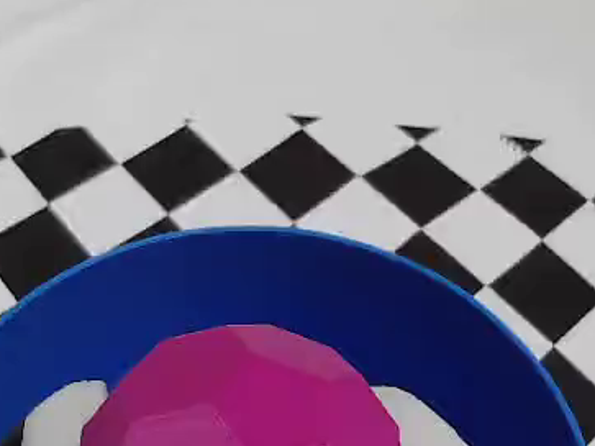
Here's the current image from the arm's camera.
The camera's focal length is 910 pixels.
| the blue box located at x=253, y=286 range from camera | 0.158m |
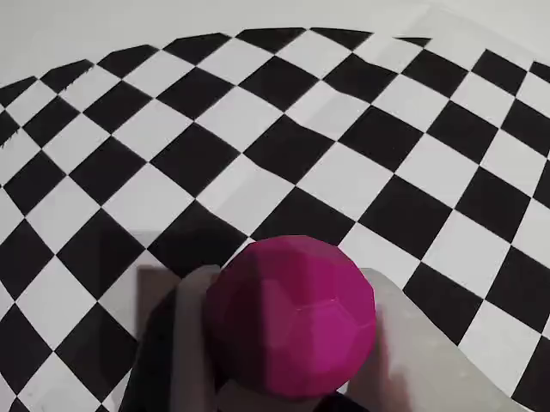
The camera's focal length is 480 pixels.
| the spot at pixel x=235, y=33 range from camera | 0.170m |
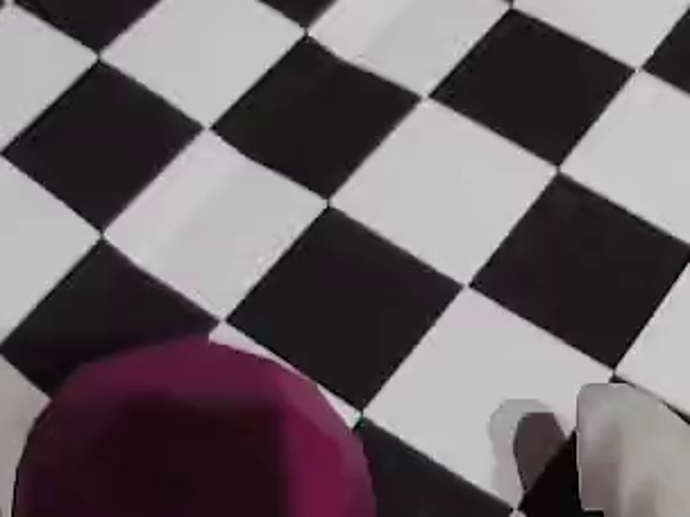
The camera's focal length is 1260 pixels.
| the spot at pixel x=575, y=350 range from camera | 0.138m |
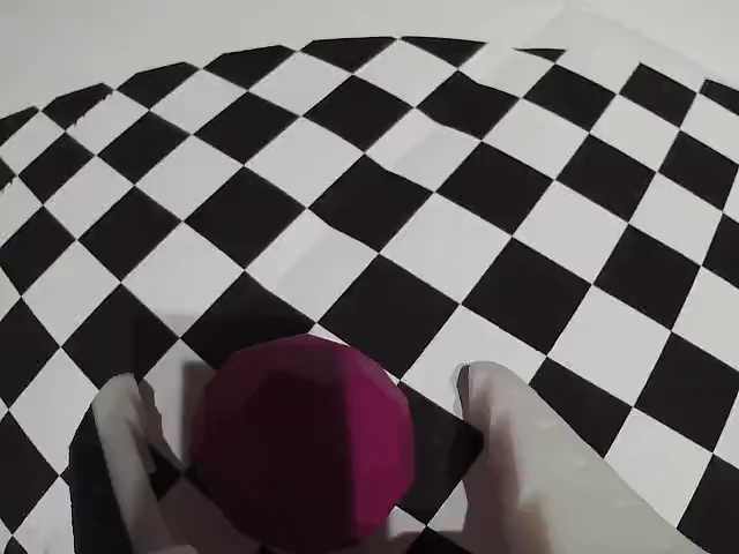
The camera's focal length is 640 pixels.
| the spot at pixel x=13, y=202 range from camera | 0.138m |
